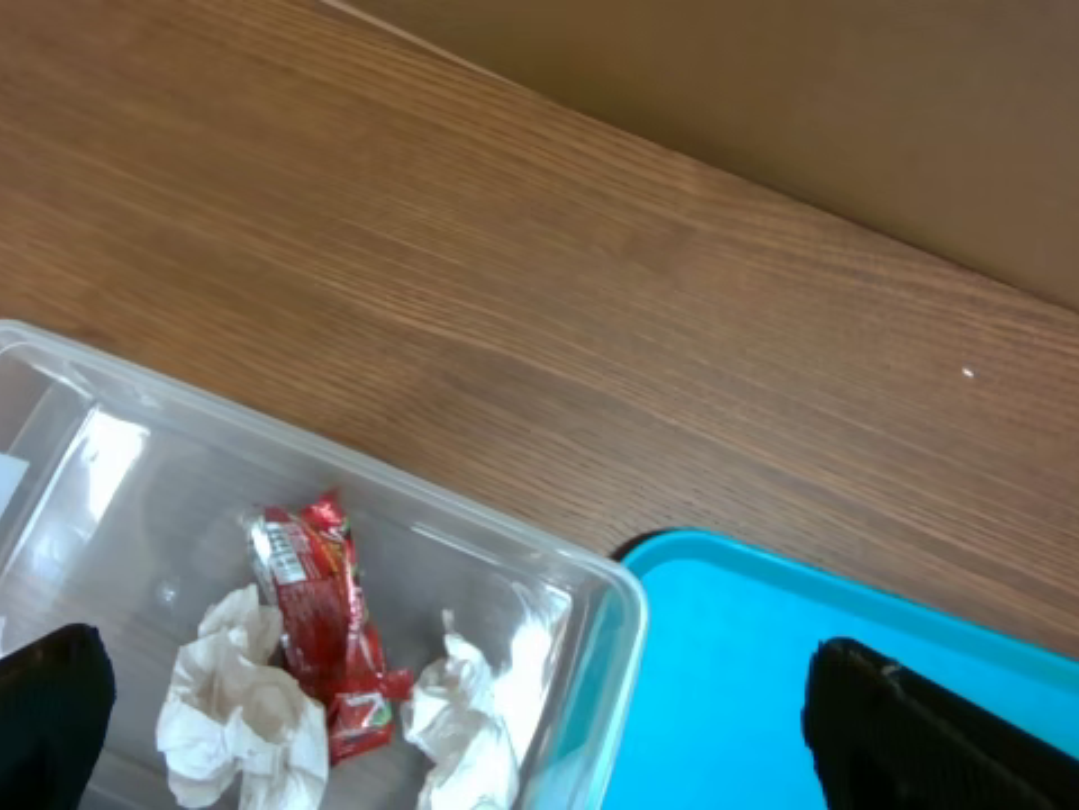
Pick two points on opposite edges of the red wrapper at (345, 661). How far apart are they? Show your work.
Real span ≈ 12.2 cm
Opposite edges: (283, 509), (380, 746)
Span in pixels = √((380 − 283)² + (746 − 509)²) = 256 px
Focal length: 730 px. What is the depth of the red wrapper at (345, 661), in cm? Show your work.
Distance from the camera = focal length × real span / span in pixels = 730 × 12.2 / 256 = 34.8 cm
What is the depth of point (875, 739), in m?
0.080
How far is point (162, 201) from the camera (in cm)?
45.2
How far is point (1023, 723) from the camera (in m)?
0.376
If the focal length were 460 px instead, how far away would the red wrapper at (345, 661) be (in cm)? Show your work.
Distance from the camera = focal length × real span / span in pixels = 460 × 12.2 / 256 = 21.9 cm
